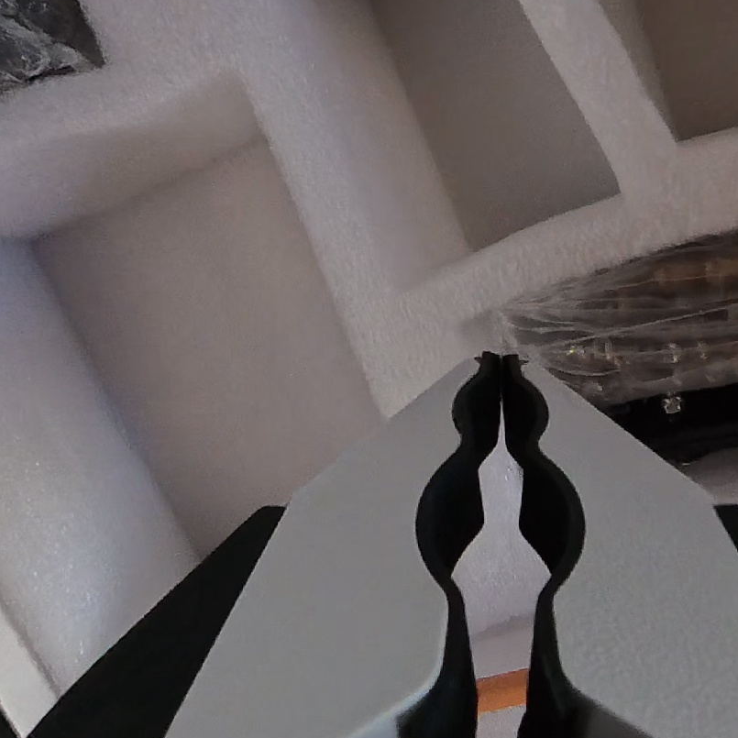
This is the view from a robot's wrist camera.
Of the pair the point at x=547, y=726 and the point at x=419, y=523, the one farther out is the point at x=419, y=523.
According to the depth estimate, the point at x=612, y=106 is 0.133 metres from the camera.
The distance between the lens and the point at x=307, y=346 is 0.237 metres.
